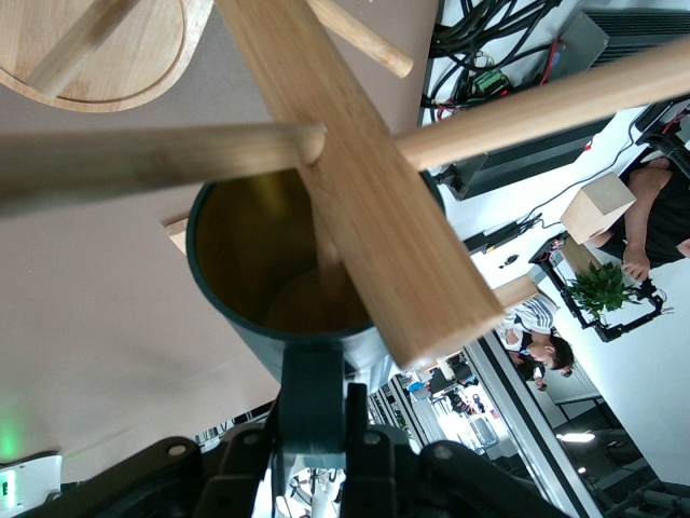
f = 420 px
[request] what depth is the peg at [162, 162] at
Options: 6cm | 3cm
[reply] 6cm
[request] Identify whichever of point [74, 495] and point [184, 370] lies farther from the camera.
Options: point [74, 495] | point [184, 370]
[reply] point [184, 370]
[request] Compute the depth difference, point [54, 476] minus point [55, 27].
Options: 151cm | 76cm
[reply] 76cm
[request] Depth of point [424, 164] from the viewer?
Options: 10cm | 5cm
[reply] 10cm
[request] Find the distance between point [400, 201] and the camera.
Options: 9cm | 15cm
[reply] 9cm
